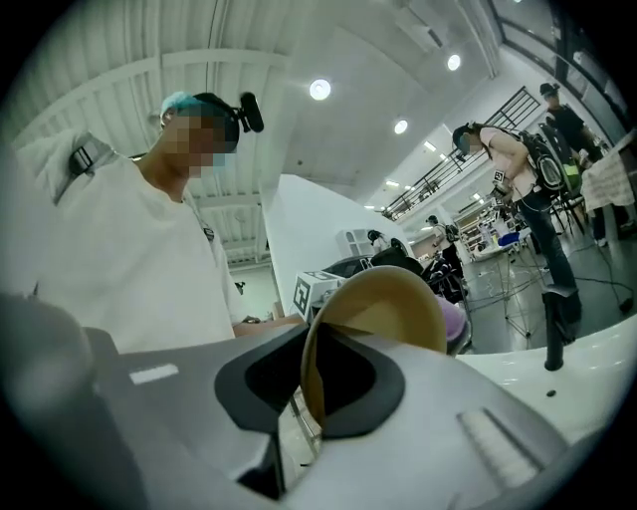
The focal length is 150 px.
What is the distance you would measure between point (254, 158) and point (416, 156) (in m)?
6.556

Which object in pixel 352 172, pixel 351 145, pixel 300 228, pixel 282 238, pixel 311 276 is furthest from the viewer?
pixel 352 172

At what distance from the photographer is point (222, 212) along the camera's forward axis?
2536mm

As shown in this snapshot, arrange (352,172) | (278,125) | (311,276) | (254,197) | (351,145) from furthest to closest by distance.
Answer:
1. (352,172)
2. (351,145)
3. (254,197)
4. (278,125)
5. (311,276)

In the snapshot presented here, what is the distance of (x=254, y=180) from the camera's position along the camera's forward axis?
2.030m

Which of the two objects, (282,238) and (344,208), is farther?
(344,208)

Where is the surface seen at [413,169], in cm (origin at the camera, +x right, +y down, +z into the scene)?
(437.9, -358.8, 555.7)

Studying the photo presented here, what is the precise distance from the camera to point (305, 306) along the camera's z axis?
0.229 meters

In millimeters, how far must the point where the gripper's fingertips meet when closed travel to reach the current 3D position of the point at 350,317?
43

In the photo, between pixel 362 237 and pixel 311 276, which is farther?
pixel 362 237

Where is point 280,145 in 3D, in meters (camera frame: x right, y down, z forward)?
(-0.381, -1.124, 1.412)

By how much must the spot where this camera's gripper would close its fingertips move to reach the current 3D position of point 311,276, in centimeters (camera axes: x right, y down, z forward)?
(-0.1, -0.8, 15.0)

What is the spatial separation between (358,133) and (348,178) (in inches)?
90.19

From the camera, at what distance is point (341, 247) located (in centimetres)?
305.1

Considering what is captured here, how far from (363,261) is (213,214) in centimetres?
275.7

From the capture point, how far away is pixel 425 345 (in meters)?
0.118

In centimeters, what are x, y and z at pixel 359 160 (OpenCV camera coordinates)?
(184.8, -372.8, 561.5)

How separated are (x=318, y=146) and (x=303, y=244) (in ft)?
13.221

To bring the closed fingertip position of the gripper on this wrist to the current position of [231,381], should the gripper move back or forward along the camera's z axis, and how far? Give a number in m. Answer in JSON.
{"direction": "back", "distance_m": 0.065}

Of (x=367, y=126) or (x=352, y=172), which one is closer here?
(x=367, y=126)

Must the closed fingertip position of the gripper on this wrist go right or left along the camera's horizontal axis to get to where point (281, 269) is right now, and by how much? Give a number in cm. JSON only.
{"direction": "left", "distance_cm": 36.2}

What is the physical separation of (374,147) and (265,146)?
5422mm

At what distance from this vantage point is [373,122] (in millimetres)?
4003

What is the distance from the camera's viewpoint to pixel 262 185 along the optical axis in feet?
6.275

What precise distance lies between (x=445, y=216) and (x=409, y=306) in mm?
6200

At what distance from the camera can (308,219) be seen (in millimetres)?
2998

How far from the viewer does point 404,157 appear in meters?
5.261
